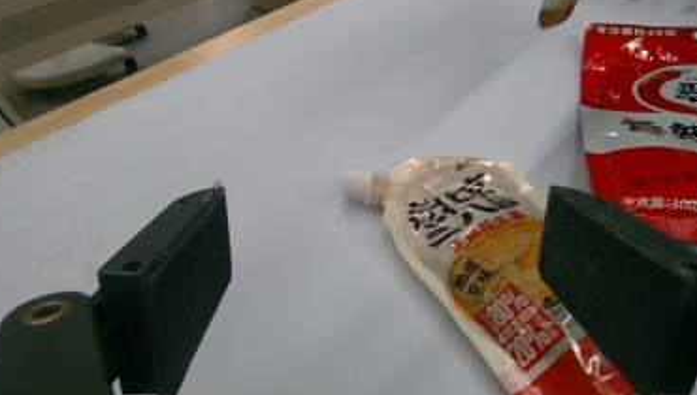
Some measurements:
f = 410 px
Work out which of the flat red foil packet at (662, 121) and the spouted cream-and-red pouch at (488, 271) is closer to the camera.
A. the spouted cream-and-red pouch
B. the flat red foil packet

A

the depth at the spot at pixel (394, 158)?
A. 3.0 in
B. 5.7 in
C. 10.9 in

C

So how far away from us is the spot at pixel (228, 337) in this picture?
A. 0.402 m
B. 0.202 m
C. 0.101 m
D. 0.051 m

B

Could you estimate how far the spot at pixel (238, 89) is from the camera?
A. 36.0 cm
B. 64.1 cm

A

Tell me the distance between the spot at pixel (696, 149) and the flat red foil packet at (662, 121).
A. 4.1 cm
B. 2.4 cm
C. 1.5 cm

A

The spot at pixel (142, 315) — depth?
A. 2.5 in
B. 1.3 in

A

